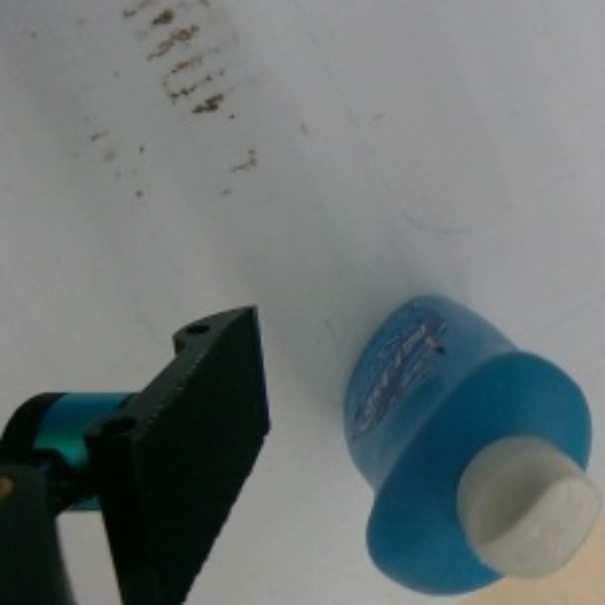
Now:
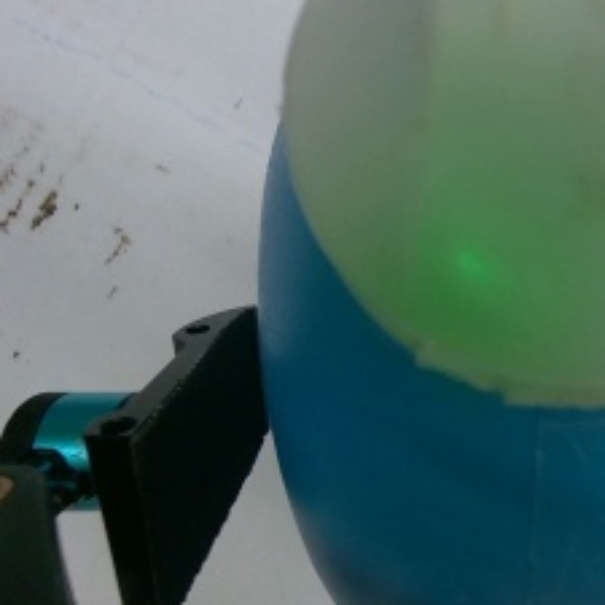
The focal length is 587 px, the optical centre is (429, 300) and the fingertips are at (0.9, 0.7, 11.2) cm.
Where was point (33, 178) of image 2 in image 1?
[212, 76]
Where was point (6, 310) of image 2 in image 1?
[147, 159]
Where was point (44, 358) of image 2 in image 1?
[158, 207]
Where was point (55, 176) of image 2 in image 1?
[228, 84]
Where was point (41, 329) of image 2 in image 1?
[165, 187]
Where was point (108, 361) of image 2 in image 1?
[200, 236]
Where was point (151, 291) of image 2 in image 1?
[252, 209]
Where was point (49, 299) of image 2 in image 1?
[180, 170]
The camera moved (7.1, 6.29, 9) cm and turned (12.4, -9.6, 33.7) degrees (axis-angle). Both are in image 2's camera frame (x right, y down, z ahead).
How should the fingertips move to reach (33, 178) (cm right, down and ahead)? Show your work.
Same point in image 1: (212, 76)
Lens distortion: small
Without the rotation = (212, 76) rotated by (-12.4, 9.6, -33.7) degrees = (275, 329)
Shift in x = 275 - 33 = 242 px
Pixels from centre = 275 - 429 = -154 px
Depth = (focal length * move right - pixels from centre * move ahead) / shift = (587 * 7.1 - (-154) * 9) / 242 = (4167.7 - (-1386)) / 242 = 5553.7 / 242 = 22.9 cm
Right of the camera ≈ -15.6 cm
Down from the camera ≈ -4.8 cm
Offset = (right, down, depth) - fingertips = (-15.6, -4.8, 22.9) - (0.9, 0.7, 11.2) = (-16.5, -5.5, 11.7) cm
Between the fingers? no
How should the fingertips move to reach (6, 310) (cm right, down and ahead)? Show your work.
Same point in image 1: (147, 159)
Lens distortion: small
Without the rotation = (147, 159) rotated by (-12.4, 9.6, -33.7) degrees = (262, 427)
Shift in x = 262 - 6 = 256 px
Pixels from centre = 262 - 429 = -167 px
Depth = (focal length * move right - pixels from centre * move ahead) / shift = (587 * 7.1 - (-167) * 9) / 256 = (4167.7 - (-1503)) / 256 = 5670.7 / 256 = 22.2 cm
Right of the camera ≈ -16.2 cm
Down from the camera ≈ 0.4 cm
Offset = (right, down, depth) - fingertips = (-16.2, 0.4, 22.2) - (0.9, 0.7, 11.2) = (-17.1, -0.3, 11.0) cm
Between the fingers? no
